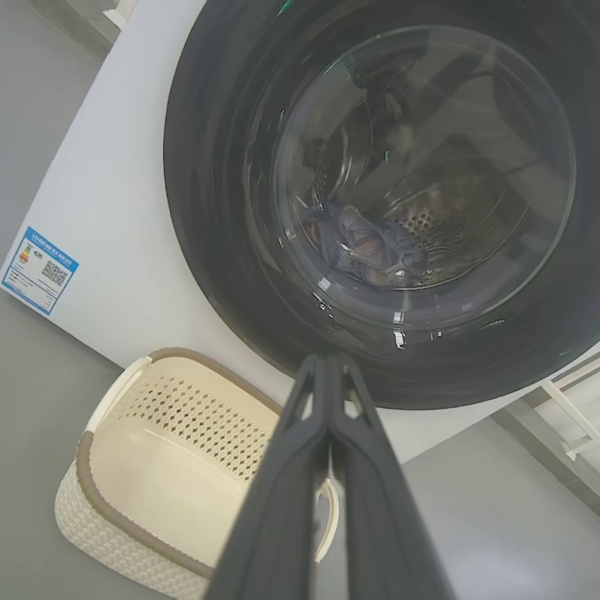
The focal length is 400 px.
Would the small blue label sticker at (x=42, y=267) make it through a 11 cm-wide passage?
yes
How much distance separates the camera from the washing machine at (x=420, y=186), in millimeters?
438 mm
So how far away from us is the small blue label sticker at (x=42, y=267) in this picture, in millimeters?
482 mm
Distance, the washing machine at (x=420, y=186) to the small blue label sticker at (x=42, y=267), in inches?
18.2 in
